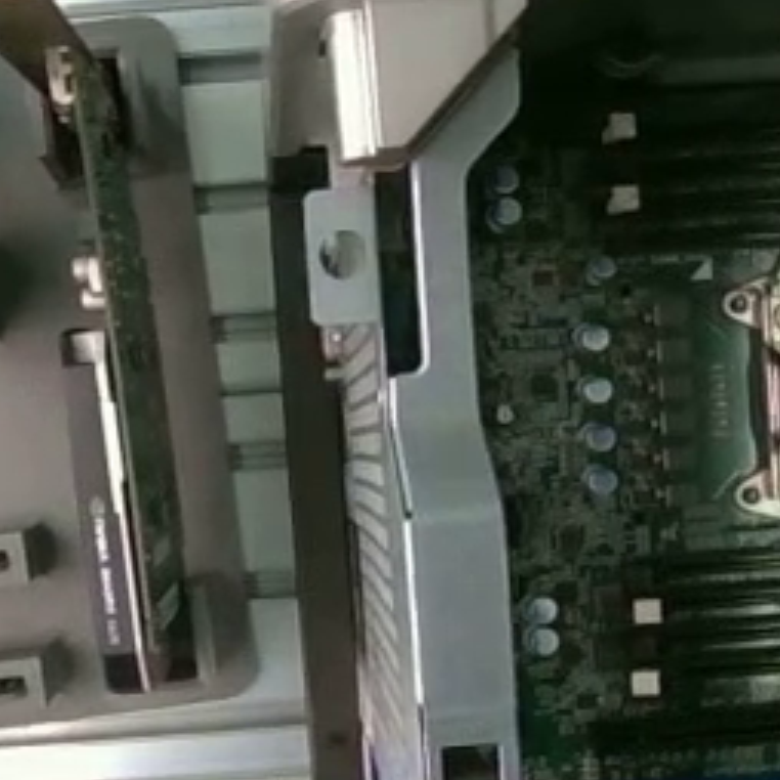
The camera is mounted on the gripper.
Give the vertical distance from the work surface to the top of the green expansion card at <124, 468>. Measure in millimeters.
85
